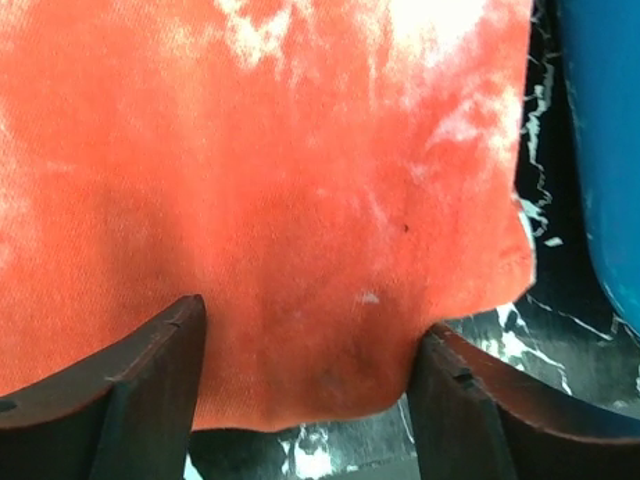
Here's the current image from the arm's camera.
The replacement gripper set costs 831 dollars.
> Does the camera see the point at (158, 330) at a greater distance than the point at (206, 351)? Write 1 for yes and 0 for no.
0
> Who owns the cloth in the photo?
Can't tell from the photo
> Find the distance between the orange-red shirt located at (211, 120) and the camera. No need to be exact. Tell me briefly.
Roughly 14 centimeters.
> Depth comparison between the point at (569, 329) and the point at (142, 107): which is farther? Answer in a sentence.
The more distant is the point at (569, 329).
> Could you check if the point at (417, 275) is closer to the camera than 30 centimeters? Write 1 for yes and 0 for no.
1
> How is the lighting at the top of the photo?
Very bright, partly washed out
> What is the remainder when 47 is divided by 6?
The remainder is 5, because 6 times 7 is 42.
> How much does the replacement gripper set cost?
831 dollars
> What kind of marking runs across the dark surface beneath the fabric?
White, marble-like veins
